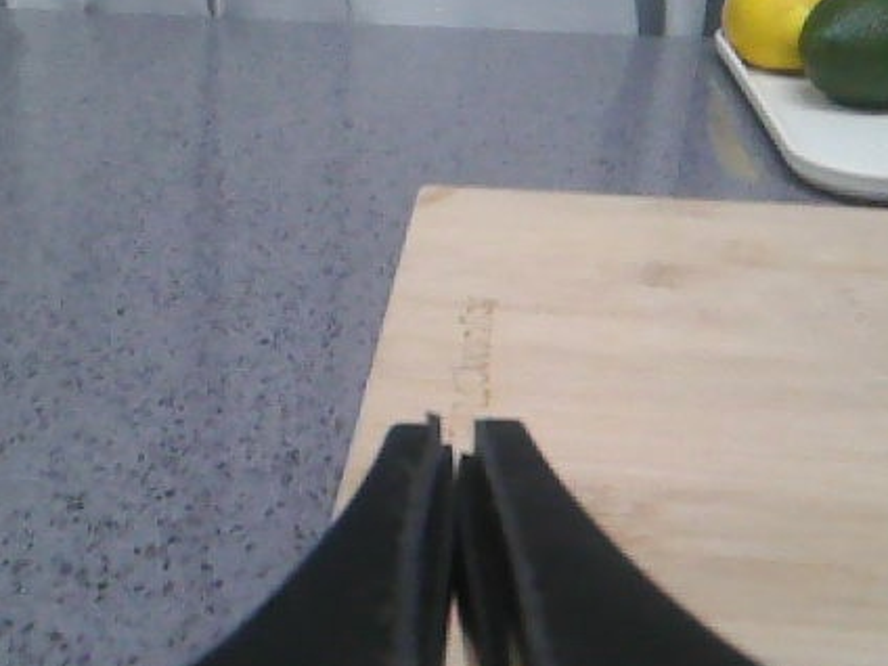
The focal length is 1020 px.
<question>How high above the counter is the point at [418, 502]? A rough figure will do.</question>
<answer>Relative to the counter, the height of the point at [418, 502] is 4 inches.</answer>
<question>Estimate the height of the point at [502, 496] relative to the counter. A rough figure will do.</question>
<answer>The point at [502, 496] is 4 inches above the counter.</answer>
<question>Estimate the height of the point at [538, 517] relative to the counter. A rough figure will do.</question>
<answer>Relative to the counter, the height of the point at [538, 517] is 4 inches.</answer>
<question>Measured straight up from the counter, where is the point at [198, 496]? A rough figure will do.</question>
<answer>The point at [198, 496] is 0 inches above the counter.</answer>
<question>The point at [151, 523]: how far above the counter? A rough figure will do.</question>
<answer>Measured up from the counter, the point at [151, 523] is at 0 inches.</answer>
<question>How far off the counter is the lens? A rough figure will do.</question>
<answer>The camera is 6 inches above the counter.</answer>
